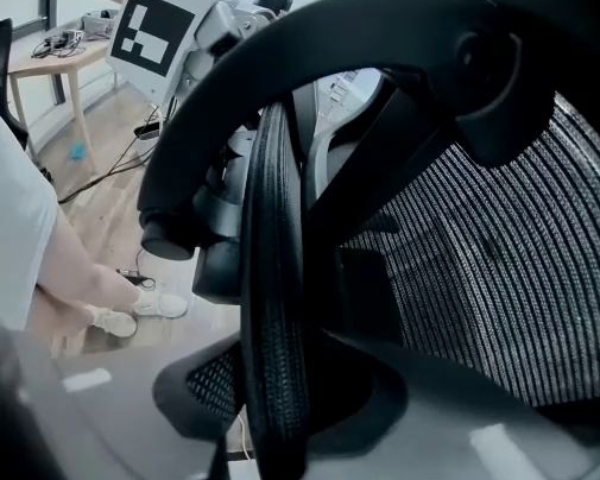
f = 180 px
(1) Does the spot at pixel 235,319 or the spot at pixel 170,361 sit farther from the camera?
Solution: The spot at pixel 235,319.
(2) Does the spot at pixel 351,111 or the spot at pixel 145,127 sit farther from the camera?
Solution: The spot at pixel 351,111.
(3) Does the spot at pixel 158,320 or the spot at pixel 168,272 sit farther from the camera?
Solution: The spot at pixel 168,272.
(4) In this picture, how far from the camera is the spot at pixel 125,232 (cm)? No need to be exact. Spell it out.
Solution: Seventy centimetres.
